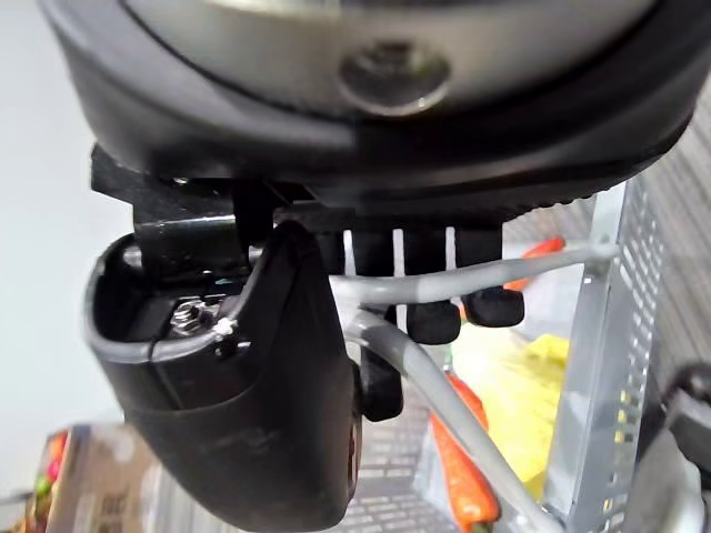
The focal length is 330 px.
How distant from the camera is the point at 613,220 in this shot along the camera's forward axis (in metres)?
0.190

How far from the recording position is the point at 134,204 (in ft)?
0.199

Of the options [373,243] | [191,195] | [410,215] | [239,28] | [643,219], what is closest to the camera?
[239,28]

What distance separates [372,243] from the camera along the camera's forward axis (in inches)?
4.83

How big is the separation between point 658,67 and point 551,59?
1.8 centimetres

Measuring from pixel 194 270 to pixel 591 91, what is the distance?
7.2 cm

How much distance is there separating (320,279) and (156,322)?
3.2cm

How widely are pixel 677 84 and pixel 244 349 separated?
0.077 m

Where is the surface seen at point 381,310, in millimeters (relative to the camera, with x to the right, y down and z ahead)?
(7, 13, 114)

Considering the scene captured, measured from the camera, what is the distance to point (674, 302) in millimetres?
477

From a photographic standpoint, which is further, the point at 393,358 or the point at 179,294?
the point at 393,358

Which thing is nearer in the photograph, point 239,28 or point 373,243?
point 239,28

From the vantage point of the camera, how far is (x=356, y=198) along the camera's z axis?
6.5cm

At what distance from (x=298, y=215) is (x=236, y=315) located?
4.3 centimetres

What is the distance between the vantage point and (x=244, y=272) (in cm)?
6.5

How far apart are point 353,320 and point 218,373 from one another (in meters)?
0.061

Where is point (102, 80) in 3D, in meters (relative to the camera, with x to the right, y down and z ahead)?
(-0.036, -0.026, 0.046)

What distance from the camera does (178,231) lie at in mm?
61

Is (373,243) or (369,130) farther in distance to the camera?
(373,243)

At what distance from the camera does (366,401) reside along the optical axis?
0.117m

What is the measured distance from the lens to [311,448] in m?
0.068

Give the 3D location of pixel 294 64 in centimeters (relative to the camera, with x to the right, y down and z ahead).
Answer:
(-0.8, -2.6, 4.2)

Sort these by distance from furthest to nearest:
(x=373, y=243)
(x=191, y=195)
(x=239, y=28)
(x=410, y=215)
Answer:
(x=373, y=243)
(x=410, y=215)
(x=191, y=195)
(x=239, y=28)
